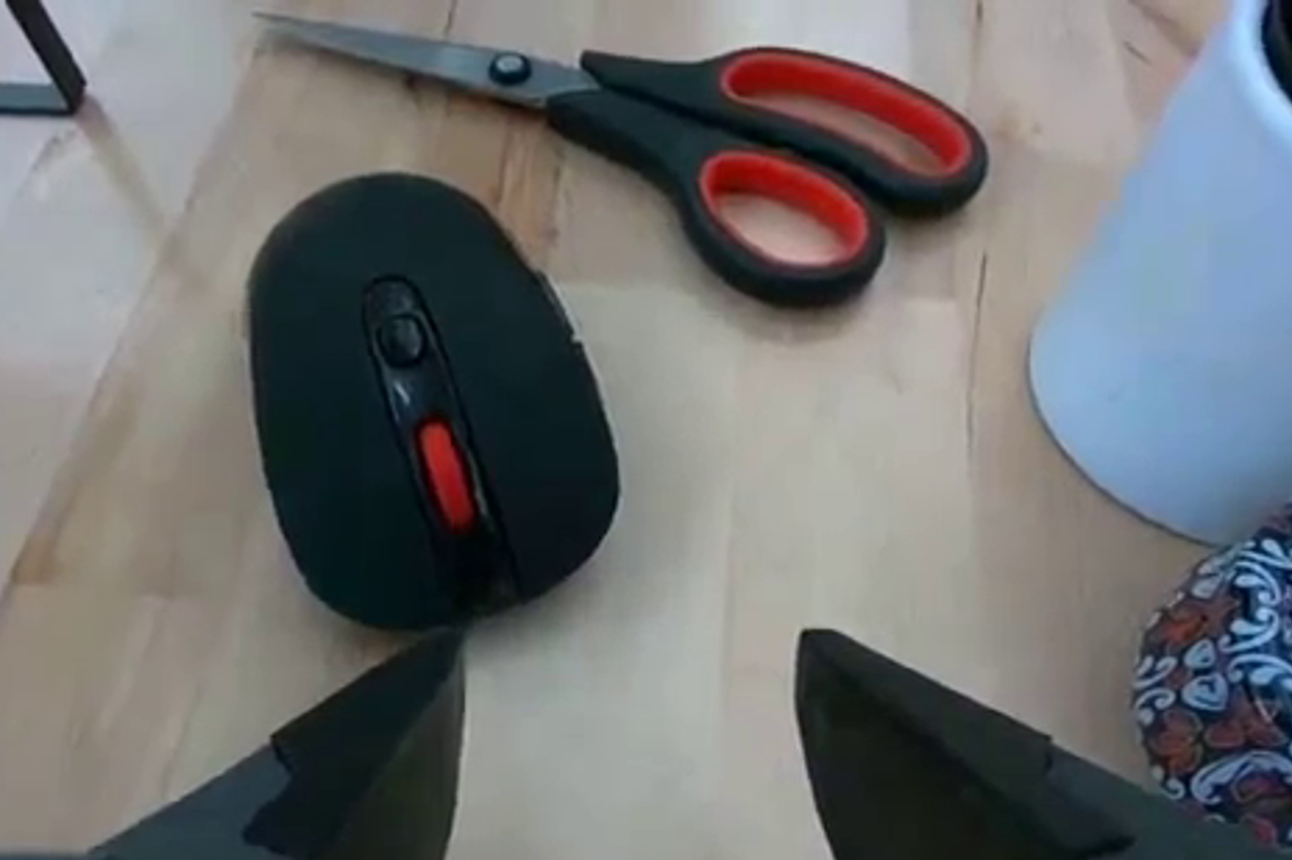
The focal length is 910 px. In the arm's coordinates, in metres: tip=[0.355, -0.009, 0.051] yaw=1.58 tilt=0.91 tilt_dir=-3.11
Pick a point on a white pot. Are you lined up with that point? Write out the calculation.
White pot: at (1248, 279)
Spot straight below the gripper: (618, 784)
Offset right in the picture ≈ 0.093 m
Offset up in the picture ≈ 0.055 m
Picture right, in the arm's axes = (cos(yaw), sin(yaw)) = (cos(1.58), sin(1.58)) = (-0.009, 1.000)
Picture up, in the arm's axes = (-sin(yaw), cos(yaw)) = (-1.000, -0.009)
Move = offset right · picture right + offset up · picture up = 0.093 · (-0.009, 1.000) + 0.055 · (-1.000, -0.009) = (-0.056, 0.093) m
Goal = tip + move = (0.355, -0.009) + (-0.056, 0.093) = (0.299, 0.084) m
Length of the move = √((-0.056)² + 0.093²) = 0.109 m
Lined up (within 0.02 m)? 0.109 ≥ 0.02, so no
